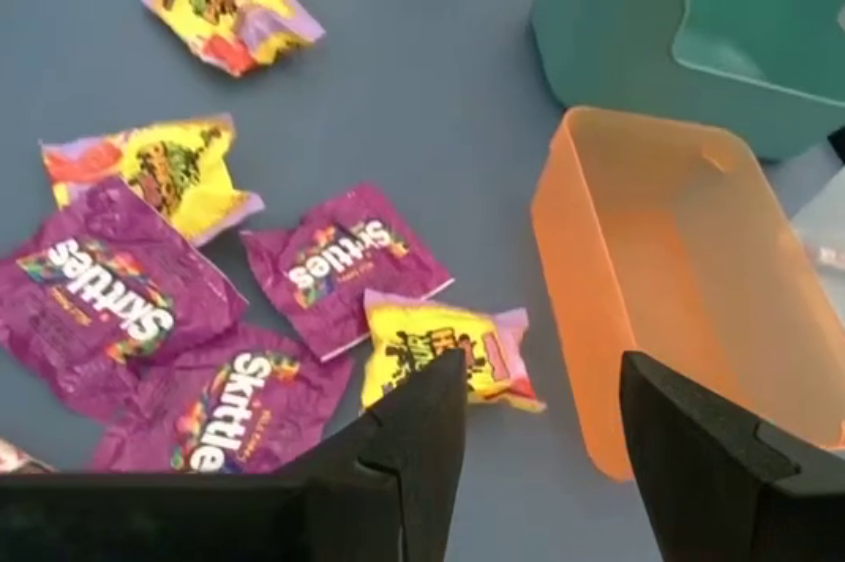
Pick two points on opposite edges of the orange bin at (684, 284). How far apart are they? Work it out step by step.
True size ~ 13.5 cm
Edge pixels: (554, 316), (806, 257)
Size in the image = sqrt((806 - 554)**2 + (316 - 257)**2) = 259 px
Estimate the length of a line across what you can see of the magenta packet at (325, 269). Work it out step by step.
True size ~ 7.8 cm
Edge pixels: (273, 303), (403, 221)
Size in the image = sqrt((403 - 273)**2 + (303 - 221)**2) = 154 px
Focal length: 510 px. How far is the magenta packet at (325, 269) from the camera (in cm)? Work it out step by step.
Depth = focal length * true size / size in the image = 510 * 7.8 / 154 = 25.8 cm
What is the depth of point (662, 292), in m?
0.312
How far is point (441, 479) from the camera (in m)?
0.078
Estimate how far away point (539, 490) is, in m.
0.227
